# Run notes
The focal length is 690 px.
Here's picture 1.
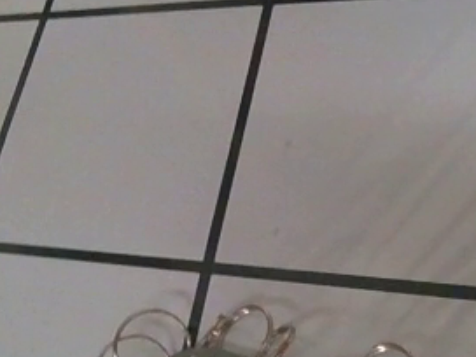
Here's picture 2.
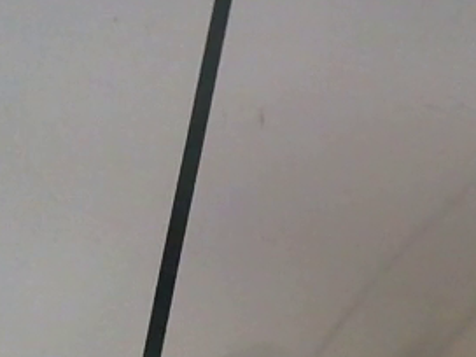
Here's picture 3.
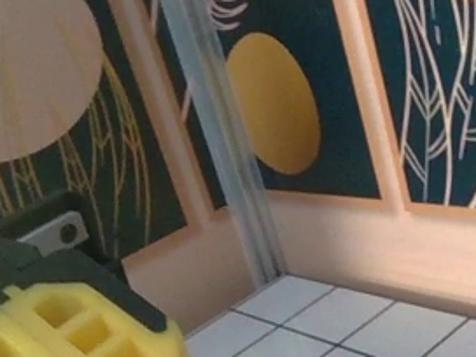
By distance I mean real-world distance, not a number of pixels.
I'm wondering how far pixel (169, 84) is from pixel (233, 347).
34.1 cm
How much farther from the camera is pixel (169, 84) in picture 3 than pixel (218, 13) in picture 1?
64.0 cm
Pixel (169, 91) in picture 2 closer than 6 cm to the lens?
Nope
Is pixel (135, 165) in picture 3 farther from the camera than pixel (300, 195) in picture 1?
Yep
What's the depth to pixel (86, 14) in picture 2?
15.4 cm
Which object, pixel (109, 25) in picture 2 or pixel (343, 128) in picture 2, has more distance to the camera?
Pixel (109, 25) in picture 2
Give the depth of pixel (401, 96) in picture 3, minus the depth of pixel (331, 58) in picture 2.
56.4 cm
